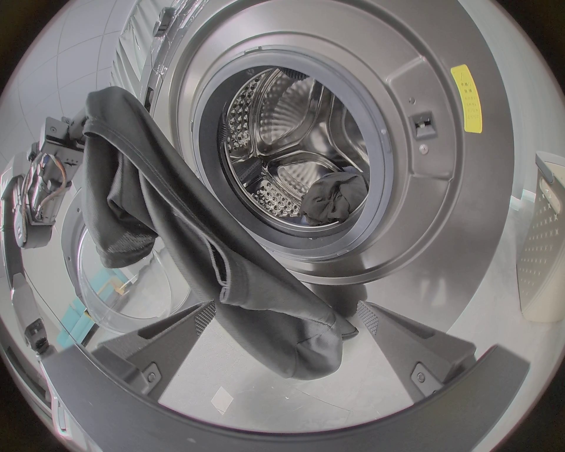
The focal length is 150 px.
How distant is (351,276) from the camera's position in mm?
249

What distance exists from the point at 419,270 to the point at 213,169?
39.1cm

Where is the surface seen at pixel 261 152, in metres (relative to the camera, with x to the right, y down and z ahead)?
(-0.077, -0.267, 0.520)

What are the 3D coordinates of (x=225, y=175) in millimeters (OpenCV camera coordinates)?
(-128, -112, 318)

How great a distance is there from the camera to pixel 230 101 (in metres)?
0.202

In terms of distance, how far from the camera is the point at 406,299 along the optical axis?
0.207 metres

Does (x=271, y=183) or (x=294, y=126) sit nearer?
(x=294, y=126)

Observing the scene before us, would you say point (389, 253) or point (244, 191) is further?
point (244, 191)

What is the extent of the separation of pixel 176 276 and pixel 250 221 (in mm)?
229

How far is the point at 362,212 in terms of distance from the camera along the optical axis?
0.566ft

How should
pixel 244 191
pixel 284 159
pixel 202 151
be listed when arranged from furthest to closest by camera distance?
pixel 284 159
pixel 244 191
pixel 202 151

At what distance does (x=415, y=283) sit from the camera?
0.179 metres

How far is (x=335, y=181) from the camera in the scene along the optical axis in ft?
0.858

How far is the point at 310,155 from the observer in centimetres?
43.8

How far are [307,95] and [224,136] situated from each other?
0.257 meters

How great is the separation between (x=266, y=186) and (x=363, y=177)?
0.374m

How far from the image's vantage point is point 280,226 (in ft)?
1.173

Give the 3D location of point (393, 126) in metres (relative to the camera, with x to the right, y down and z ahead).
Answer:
(0.098, -0.087, 0.101)

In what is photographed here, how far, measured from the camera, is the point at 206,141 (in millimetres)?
237

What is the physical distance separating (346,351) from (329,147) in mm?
569

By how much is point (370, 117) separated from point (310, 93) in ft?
1.097

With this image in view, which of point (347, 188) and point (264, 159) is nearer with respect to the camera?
point (347, 188)

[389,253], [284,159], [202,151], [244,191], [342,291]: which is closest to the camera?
[389,253]
